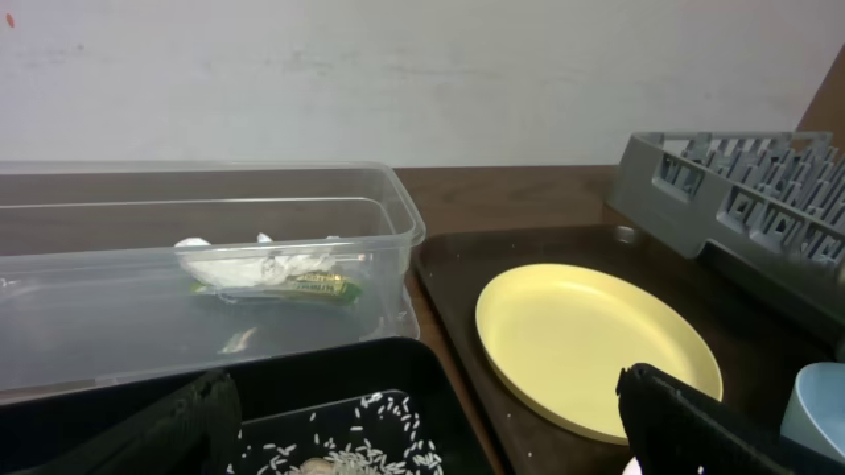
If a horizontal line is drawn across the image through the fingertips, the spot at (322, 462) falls below it.
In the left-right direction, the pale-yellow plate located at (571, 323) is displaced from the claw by 0.125 metres right.
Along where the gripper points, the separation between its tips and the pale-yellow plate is 0.228 metres.
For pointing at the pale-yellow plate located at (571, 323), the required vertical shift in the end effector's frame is down.
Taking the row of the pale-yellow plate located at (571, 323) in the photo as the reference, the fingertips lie below it.
